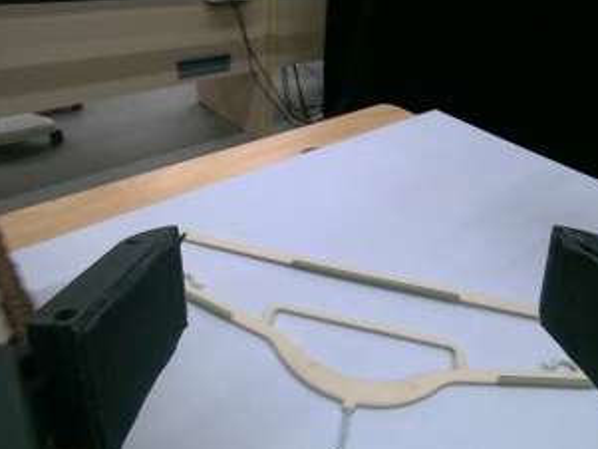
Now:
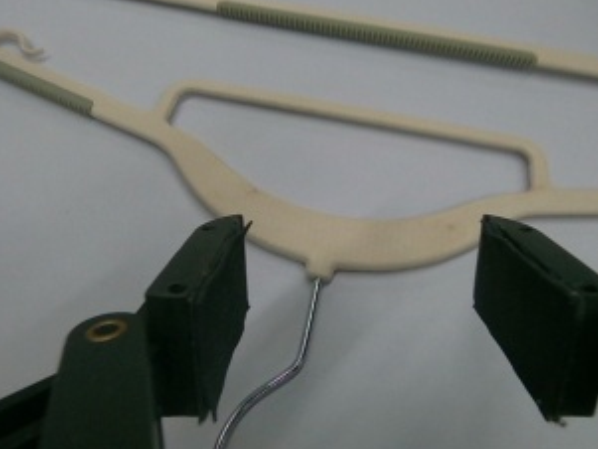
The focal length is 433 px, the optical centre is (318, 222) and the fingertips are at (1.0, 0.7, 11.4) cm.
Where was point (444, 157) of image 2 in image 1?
[411, 349]
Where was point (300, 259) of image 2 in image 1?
[340, 399]
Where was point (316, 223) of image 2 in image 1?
[347, 381]
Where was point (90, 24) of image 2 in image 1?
[226, 269]
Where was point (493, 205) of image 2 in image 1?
[436, 376]
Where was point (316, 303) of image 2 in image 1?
[346, 422]
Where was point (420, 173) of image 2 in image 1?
[398, 357]
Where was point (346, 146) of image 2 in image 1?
[361, 341]
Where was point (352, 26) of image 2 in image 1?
[362, 276]
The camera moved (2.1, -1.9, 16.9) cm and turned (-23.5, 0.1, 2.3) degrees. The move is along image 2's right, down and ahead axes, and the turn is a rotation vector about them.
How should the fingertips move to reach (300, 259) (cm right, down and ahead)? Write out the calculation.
Match in image 1: (340, 399)
Lens distortion: small
Without the rotation = (340, 399) rotated by (23.5, -0.1, -2.3) degrees = (341, 212)
Shift in y = 212 - 259 = -47 px
Pixels from centre = 212 - 222 = -10 px
Depth = (focal length * move down - pixels from centre * move ahead) / shift = (433 * (-1.9) - (-10) * 16.9) / (-47) = (-822.7 - (-169)) / (-47) = -653.7 / (-47) = 13.9 cm
Right of the camera = (x - centre x) * depth / focal length = (300 - 318) * 13.9 / 433 = -0.6 cm
Down from the camera = (y - centre y) * depth / focal length = (259 - 222) * 13.9 / 433 = 1.2 cm
From the fingertips = (right, down, depth) - fingertips = (-0.6, 1.2, 13.9) - (1.0, 0.7, 11.4) = (-1.6, 0.5, 2.5) cm
Would closing now pinch that exact spot? no
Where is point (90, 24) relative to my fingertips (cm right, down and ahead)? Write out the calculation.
Match in image 1: (226, 269)
Lens distortion: small
Without the rotation = (226, 269) rotated by (23.5, -0.1, -2.3) degrees = (220, 91)
Shift in x = 220 - 90 = 130 px
Pixels from centre = 220 - 318 = -98 px
Depth = (focal length * move right - pixels from centre * move ahead) / shift = (433 * 2.1 - (-98) * 16.9) / 130 = (909.3 - (-1656.2)) / 130 = 2565.5 / 130 = 19.7 cm
Right of the camera ~ -10.4 cm
Down from the camera ~ -9.2 cm
From the fingertips = (right, down, depth) - fingertips = (-10.4, -9.2, 19.7) - (1.0, 0.7, 11.4) = (-11.4, -9.9, 8.3) cm
Would closing now pinch that exact spot? no
